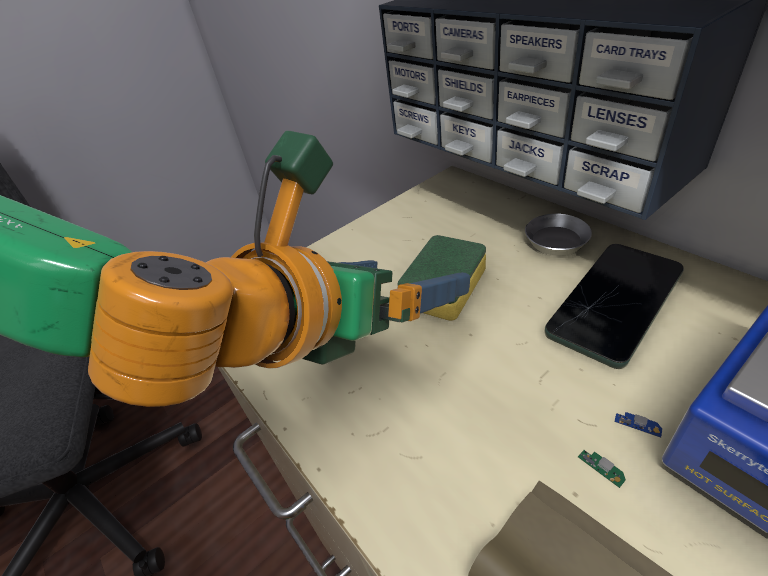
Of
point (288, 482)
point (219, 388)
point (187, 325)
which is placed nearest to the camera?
point (187, 325)

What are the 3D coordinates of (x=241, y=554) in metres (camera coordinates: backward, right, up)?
(-1.015, -0.322, -0.601)

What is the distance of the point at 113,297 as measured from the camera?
170 mm

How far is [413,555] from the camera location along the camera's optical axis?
29.9 cm

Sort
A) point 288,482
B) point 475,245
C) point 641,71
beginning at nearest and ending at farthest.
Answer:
point 641,71 < point 475,245 < point 288,482

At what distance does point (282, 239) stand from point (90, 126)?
3.867 feet

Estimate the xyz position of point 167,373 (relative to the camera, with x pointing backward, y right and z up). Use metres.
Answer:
(-0.182, -0.088, -0.035)

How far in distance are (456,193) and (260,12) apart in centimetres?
61.0

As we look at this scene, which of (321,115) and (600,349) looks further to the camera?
(321,115)

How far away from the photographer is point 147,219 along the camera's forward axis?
1.314 m

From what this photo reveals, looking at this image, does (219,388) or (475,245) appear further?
(219,388)

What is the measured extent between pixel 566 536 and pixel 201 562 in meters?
1.005

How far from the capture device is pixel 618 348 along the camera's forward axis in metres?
0.390

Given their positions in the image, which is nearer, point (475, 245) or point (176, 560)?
point (475, 245)

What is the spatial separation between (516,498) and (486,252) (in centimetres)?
28.5

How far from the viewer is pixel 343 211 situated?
107.6cm

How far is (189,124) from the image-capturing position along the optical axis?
1.273 m

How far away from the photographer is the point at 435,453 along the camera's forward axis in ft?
1.149

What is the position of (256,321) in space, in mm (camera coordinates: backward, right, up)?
(-218, -62, -16)

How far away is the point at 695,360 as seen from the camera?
1.253 ft

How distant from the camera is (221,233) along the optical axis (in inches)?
58.46

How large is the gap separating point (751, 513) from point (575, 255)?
0.287 m

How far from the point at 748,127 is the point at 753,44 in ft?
0.217
